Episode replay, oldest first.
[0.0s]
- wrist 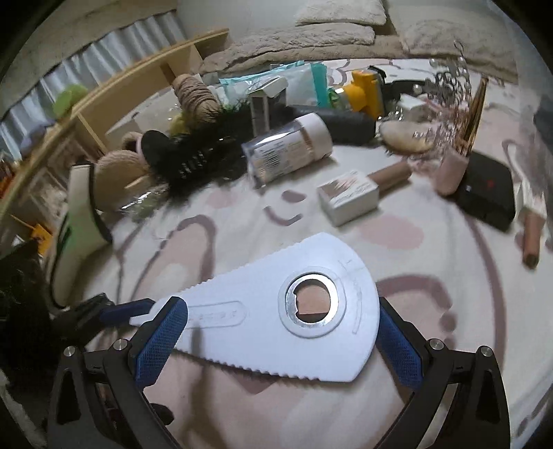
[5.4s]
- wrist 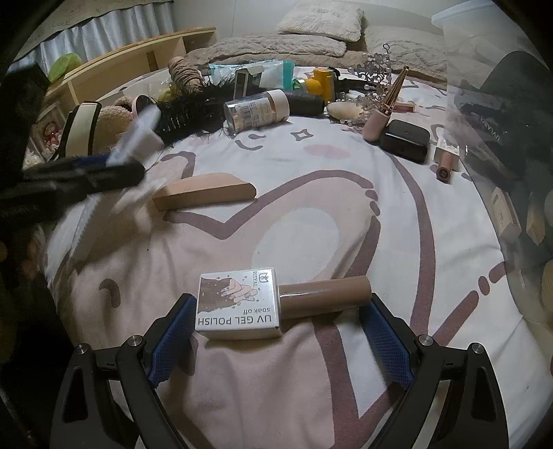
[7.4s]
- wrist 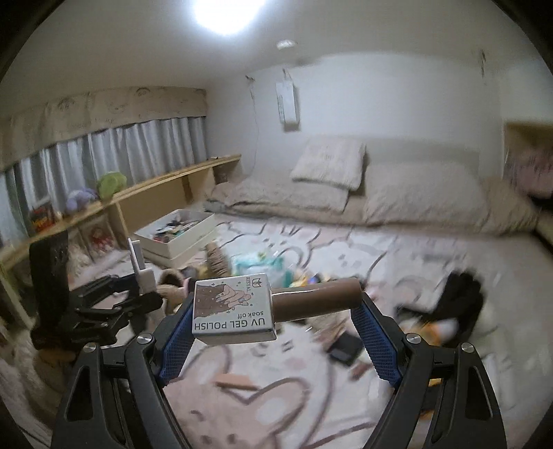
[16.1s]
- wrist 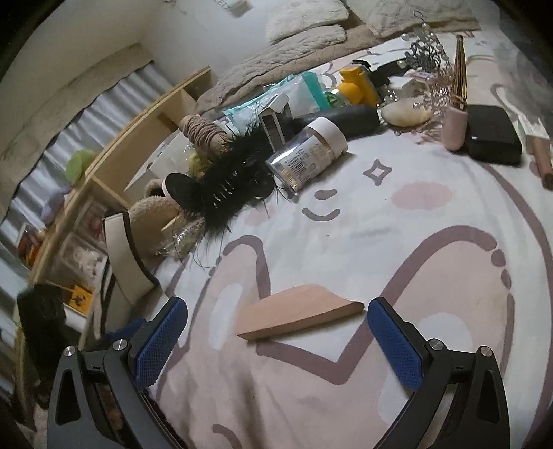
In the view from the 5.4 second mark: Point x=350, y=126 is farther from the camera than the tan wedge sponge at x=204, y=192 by 9.4 cm.
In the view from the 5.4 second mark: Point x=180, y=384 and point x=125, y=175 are 12.6 cm apart.
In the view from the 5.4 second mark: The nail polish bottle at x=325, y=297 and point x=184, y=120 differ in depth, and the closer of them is the nail polish bottle at x=325, y=297.
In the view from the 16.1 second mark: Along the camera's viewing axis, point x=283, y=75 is 64.3 cm out.
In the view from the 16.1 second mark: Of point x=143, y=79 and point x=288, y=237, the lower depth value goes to point x=288, y=237.
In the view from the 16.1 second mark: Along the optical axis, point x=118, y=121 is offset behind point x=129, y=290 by 59.8 cm.
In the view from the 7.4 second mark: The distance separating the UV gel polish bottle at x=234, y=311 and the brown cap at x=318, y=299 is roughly 3.9 cm.
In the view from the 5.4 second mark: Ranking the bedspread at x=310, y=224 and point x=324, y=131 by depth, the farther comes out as point x=324, y=131.
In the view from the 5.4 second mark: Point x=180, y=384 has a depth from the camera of 8.0 cm.
